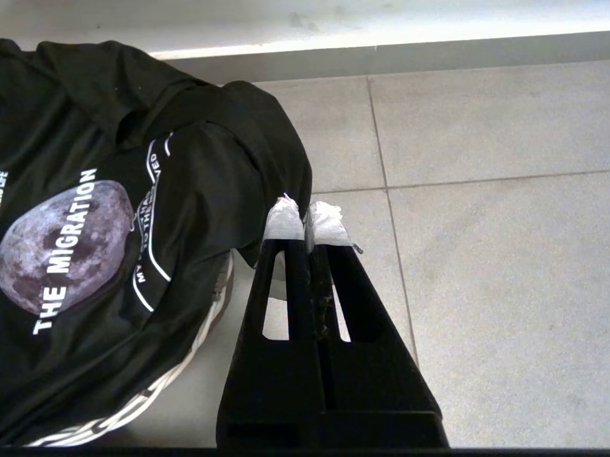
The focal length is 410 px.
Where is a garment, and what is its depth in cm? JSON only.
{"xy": [78, 172], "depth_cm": 38.4}
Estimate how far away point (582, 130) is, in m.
0.716
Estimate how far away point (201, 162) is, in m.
0.260
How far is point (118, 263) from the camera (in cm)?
31.4
